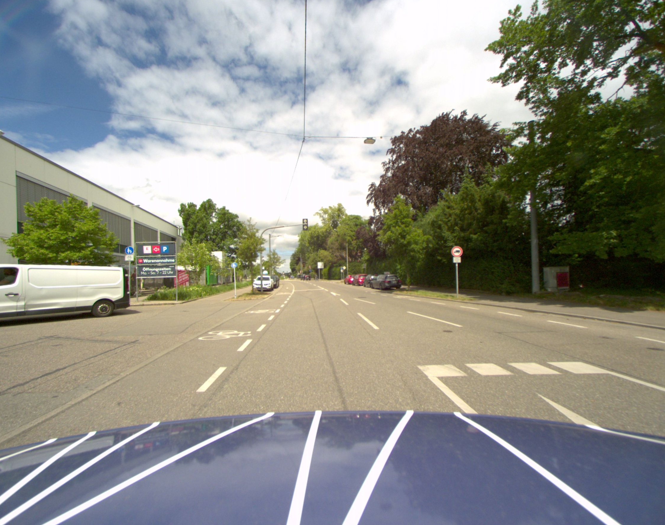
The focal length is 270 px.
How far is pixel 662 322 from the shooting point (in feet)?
26.6

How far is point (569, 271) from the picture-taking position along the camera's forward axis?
1502 centimetres

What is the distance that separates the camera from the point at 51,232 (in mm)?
15055

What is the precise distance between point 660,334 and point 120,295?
16.8 m

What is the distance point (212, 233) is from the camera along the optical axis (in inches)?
1955

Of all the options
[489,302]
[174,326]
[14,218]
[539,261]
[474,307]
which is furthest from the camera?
[14,218]

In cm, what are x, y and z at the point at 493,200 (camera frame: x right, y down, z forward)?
(960, -366, 1704)

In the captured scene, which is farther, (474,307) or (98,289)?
(474,307)

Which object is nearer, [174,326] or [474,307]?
[174,326]

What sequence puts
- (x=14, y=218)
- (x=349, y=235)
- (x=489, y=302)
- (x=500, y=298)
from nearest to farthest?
1. (x=489, y=302)
2. (x=500, y=298)
3. (x=14, y=218)
4. (x=349, y=235)

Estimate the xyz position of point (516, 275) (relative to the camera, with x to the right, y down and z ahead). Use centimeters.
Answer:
(1029, 76, 1578)

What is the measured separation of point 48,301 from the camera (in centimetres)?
835

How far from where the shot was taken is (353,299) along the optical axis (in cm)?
1712

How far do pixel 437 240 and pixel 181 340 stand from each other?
59.9 ft

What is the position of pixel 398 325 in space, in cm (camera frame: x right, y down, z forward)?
(203, 197, 842)

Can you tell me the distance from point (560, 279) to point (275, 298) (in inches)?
669

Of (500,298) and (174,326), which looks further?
(500,298)

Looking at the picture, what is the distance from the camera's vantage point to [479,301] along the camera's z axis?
47.9ft

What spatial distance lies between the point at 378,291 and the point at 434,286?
488cm

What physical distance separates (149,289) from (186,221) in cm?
3017

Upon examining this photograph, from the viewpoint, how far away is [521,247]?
605 inches

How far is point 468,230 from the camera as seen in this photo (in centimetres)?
1750

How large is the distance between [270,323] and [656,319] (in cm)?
1195
